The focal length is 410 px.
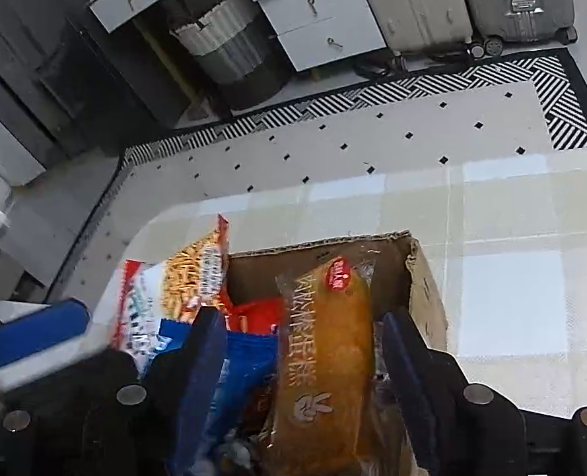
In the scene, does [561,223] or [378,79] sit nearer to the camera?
[561,223]

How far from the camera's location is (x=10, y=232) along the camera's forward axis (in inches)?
102.54

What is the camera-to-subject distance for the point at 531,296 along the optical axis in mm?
253

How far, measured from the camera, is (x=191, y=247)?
9.65 inches

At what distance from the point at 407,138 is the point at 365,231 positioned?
90.1cm

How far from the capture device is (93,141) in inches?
88.57

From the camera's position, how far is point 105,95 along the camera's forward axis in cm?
187.9

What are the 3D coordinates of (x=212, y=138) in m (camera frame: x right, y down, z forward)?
(-0.363, -0.444, 1.764)

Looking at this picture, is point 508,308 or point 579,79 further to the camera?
point 579,79

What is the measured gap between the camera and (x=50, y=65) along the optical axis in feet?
5.84

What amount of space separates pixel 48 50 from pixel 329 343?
225.4 cm

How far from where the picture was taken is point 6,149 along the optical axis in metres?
2.60

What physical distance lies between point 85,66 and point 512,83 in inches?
75.20

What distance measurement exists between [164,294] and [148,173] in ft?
5.92

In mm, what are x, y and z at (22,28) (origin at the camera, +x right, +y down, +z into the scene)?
(-1462, -1096, 1588)

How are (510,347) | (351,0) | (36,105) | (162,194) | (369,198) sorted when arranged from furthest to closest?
(36,105) → (162,194) → (351,0) → (369,198) → (510,347)

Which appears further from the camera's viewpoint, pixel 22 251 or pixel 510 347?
pixel 22 251

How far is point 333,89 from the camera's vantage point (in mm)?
1537

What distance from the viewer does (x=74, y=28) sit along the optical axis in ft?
5.05

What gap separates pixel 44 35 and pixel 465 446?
2296 millimetres

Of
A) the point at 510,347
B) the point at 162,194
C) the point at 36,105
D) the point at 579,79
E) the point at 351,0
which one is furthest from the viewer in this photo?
the point at 36,105

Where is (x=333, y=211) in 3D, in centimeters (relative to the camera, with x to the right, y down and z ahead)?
(3.9, -2.6, 39.9)

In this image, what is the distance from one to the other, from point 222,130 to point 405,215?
1548 mm
